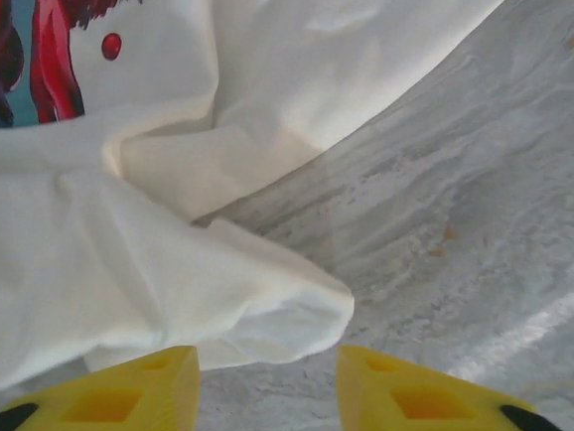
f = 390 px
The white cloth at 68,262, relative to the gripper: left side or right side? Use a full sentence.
Compared with the jaws, the white cloth at 68,262 is off to the left.
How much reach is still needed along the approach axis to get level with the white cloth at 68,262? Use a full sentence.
The forward distance from the fingertips along the gripper's axis to the white cloth at 68,262 is 2.1 inches.
